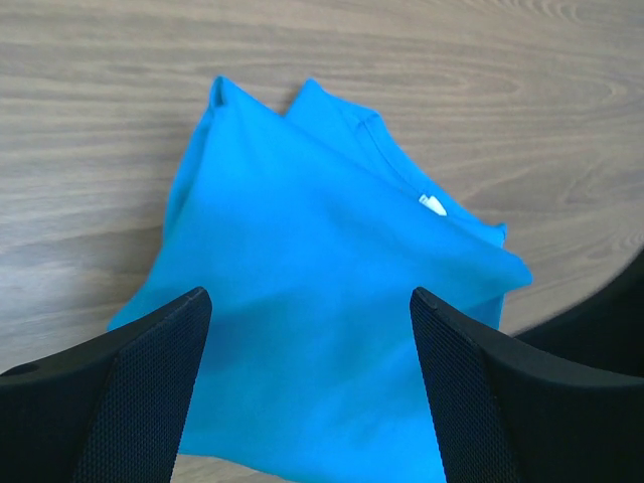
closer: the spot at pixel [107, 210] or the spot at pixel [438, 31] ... spot at pixel [107, 210]
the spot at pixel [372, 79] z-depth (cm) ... 27
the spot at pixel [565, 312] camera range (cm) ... 21
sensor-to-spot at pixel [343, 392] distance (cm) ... 21
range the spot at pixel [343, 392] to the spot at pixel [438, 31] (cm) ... 27
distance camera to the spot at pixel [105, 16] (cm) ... 20
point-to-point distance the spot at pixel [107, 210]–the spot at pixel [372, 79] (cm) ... 19
